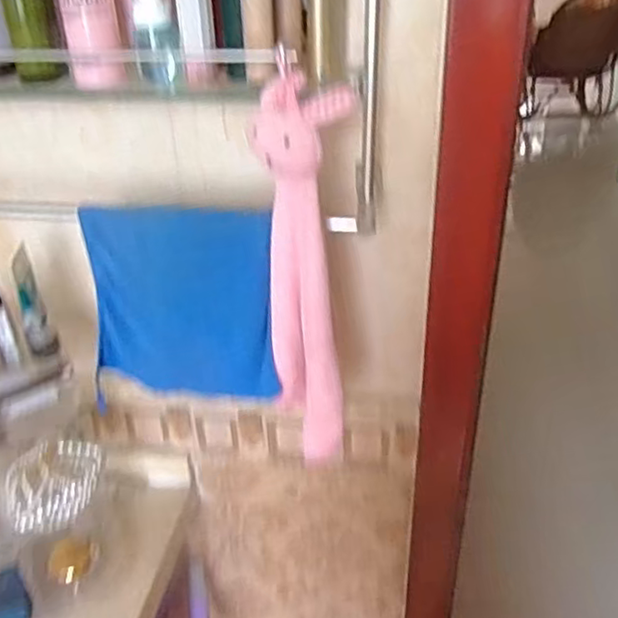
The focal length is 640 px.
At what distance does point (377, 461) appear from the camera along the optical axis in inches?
33.66

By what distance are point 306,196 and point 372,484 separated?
1.642 feet

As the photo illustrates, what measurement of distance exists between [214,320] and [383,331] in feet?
0.717

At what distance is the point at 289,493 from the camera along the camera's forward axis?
3.044 ft

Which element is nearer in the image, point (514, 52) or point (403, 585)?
point (514, 52)

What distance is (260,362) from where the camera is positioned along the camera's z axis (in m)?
0.663

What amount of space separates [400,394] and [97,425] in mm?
427

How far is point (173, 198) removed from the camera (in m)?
0.711

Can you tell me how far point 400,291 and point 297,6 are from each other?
321mm

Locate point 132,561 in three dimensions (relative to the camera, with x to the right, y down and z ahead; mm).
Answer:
(-217, 311, 788)

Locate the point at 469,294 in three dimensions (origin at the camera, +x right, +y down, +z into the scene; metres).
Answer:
(0.170, -0.015, 0.676)

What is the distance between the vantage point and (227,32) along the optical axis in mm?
523

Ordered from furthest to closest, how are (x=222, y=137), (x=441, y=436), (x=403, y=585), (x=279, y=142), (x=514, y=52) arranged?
(x=403, y=585) > (x=441, y=436) > (x=222, y=137) > (x=514, y=52) > (x=279, y=142)

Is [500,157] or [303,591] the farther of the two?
[303,591]

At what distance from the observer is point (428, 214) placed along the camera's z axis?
0.659m

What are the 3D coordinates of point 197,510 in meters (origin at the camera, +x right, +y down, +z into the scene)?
(-0.168, 0.305, 0.966)

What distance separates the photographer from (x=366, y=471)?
871 mm

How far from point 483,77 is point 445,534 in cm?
61.1

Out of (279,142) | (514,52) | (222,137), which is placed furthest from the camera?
(222,137)

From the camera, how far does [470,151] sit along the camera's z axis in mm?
604

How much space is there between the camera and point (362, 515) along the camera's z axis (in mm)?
916

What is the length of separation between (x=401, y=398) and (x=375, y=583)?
0.366 m

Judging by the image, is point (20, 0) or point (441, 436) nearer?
point (20, 0)
